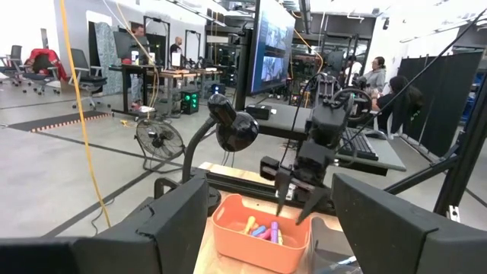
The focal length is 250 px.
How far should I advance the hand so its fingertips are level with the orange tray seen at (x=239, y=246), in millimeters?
298 mm
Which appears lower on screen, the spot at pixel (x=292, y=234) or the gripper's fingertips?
the spot at pixel (x=292, y=234)
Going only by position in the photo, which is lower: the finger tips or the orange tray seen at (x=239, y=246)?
the orange tray seen at (x=239, y=246)
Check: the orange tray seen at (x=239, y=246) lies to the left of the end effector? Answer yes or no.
yes
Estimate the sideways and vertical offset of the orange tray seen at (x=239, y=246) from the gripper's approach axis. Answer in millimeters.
left: 24 mm, down: 317 mm
